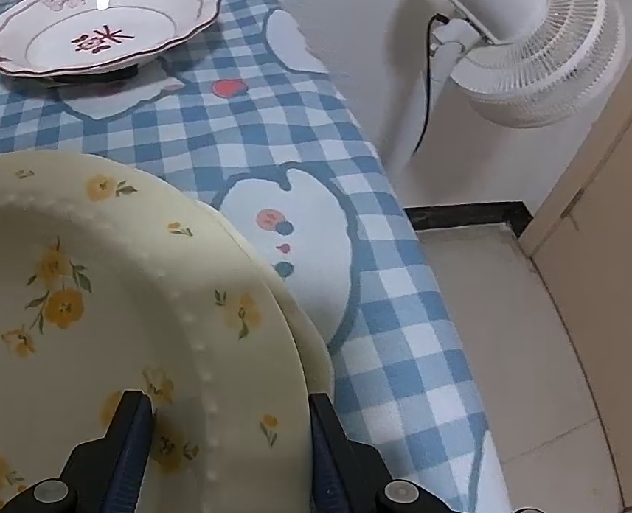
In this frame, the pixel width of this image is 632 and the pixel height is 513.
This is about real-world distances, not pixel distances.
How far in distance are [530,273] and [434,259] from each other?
321 mm

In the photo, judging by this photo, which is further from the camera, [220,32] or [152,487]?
[220,32]

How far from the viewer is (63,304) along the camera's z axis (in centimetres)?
13.3

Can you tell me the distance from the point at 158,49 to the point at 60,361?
19.0cm

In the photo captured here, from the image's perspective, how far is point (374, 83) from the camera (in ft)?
2.538

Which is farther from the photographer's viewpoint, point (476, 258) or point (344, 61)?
point (476, 258)

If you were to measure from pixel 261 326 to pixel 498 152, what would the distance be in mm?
1073

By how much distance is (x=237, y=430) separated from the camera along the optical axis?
0.102 meters

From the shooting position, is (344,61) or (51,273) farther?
(344,61)

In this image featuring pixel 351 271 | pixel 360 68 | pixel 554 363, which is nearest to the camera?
pixel 351 271

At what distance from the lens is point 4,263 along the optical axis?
133 millimetres

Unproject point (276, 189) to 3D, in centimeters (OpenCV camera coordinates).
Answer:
(-1.9, -3.3, 22.4)

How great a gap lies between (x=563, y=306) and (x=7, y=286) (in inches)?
51.18

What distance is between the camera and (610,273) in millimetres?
968

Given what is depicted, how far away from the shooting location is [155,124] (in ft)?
0.786

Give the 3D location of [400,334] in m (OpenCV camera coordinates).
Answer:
(0.036, 0.032, 0.188)

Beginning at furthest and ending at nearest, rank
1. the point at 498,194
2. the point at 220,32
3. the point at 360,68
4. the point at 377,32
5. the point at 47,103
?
1. the point at 498,194
2. the point at 360,68
3. the point at 377,32
4. the point at 220,32
5. the point at 47,103

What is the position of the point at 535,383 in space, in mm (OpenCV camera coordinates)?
(571, 302, 1028)

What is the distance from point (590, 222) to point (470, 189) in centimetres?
33.9

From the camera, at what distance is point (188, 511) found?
9.3cm

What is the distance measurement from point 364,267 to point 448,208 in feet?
3.440

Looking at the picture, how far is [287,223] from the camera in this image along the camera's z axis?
21.2cm

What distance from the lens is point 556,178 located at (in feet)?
3.701
